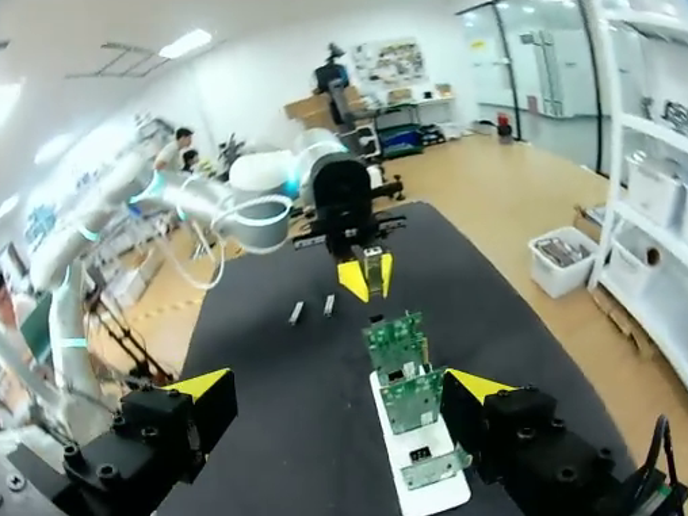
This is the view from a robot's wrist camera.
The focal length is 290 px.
| more distant: the stand @ [435, 499] or pixel [442, 151] | pixel [442, 151] |
| farther target (pixel [213, 96], pixel [431, 509]) | pixel [213, 96] |
| distance from camera to pixel [210, 149] (meters) | 3.4 |
| camera distance pixel [359, 145] minus pixel [412, 229] (meters) | 1.5 |
| depth to pixel [168, 73] (meters) | 2.7 |
